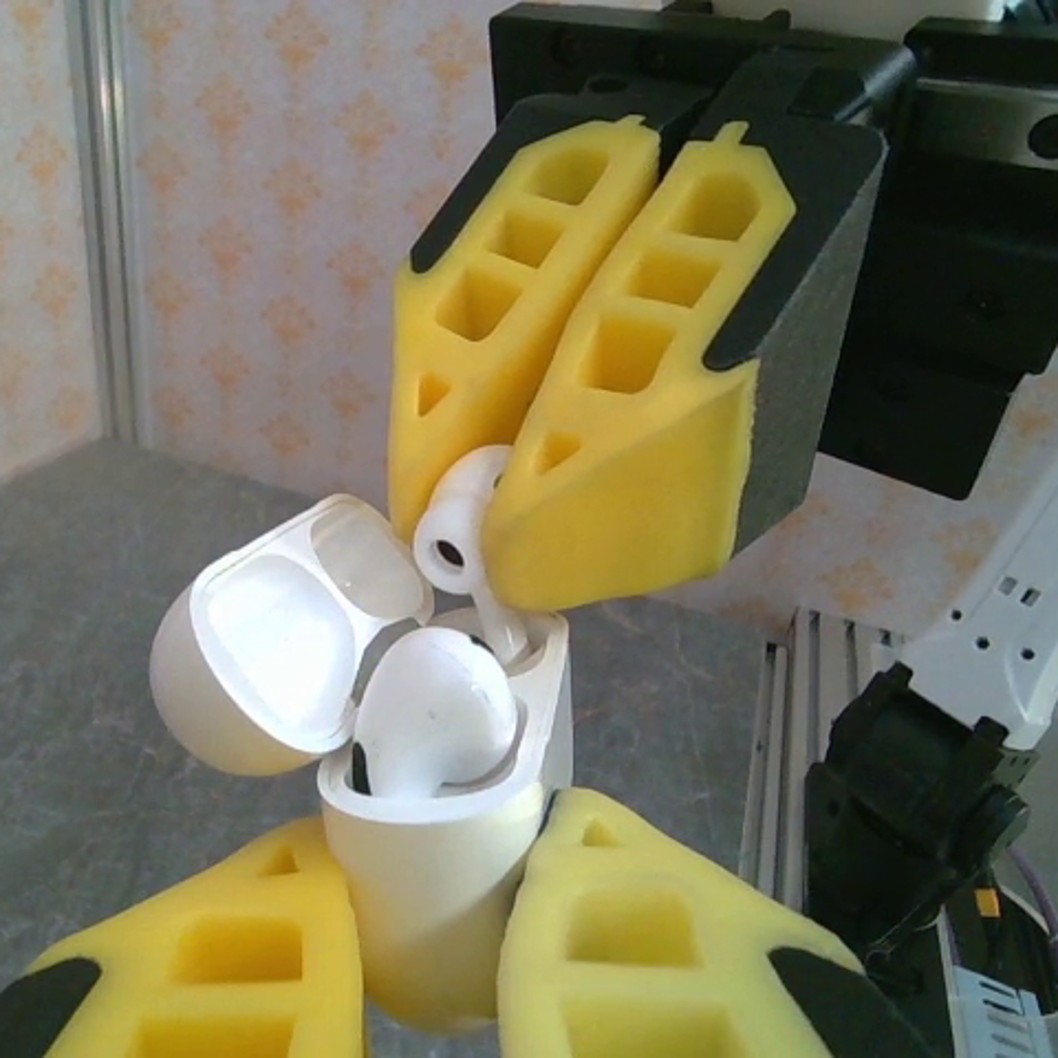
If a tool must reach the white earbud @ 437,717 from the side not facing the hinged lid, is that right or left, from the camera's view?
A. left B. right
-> B
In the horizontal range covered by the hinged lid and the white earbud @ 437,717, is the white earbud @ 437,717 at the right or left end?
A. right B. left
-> A
